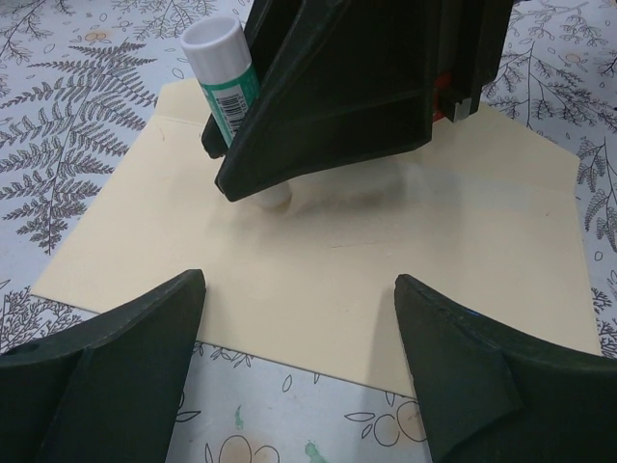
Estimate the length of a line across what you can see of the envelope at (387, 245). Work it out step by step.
Actual size ≈ 22.4 cm
Endpoints: (82, 218), (584, 263)
Apparent size = sqrt((584 - 82)^2 + (263 - 218)^2) = 504 px
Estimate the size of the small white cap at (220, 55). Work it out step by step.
Actual size ≈ 2.2 cm
Endpoints: (203, 18), (231, 79)
Apparent size = sqrt((231 - 203)^2 + (79 - 18)^2) = 67 px
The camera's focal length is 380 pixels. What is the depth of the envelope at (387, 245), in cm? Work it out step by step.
Depth = focal length * actual size / apparent size = 380 * 22.4 / 504 = 16.9 cm
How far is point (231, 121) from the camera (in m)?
0.132
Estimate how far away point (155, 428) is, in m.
0.103
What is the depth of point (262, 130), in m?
0.127
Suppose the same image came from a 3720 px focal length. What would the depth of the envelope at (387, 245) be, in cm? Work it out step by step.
Depth = focal length * actual size / apparent size = 3720 * 22.4 / 504 = 165.3 cm
